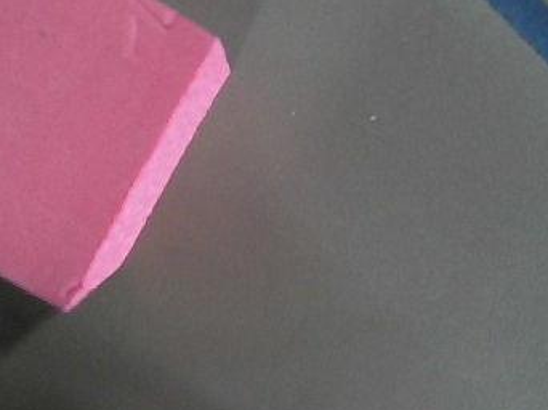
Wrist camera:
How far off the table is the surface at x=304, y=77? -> 0.0 centimetres
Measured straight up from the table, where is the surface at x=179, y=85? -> 5.9 centimetres
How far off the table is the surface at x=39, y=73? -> 5.9 centimetres
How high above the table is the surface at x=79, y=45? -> 5.9 centimetres
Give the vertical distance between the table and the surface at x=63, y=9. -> 5.9 centimetres
